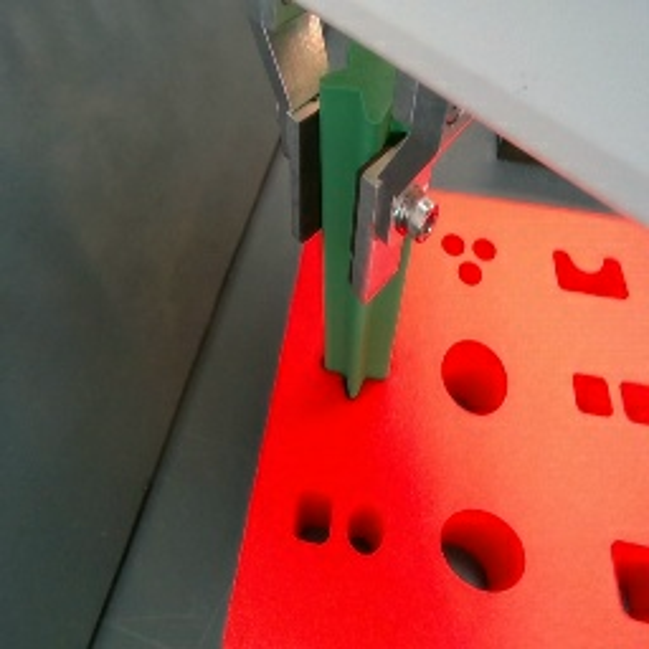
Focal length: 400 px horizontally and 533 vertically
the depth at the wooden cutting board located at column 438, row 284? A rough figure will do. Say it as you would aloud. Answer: not in view
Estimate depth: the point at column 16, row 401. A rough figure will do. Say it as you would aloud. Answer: twenty centimetres
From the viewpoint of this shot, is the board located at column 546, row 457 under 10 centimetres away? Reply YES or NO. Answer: NO
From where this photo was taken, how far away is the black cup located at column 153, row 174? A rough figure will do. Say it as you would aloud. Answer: not in view
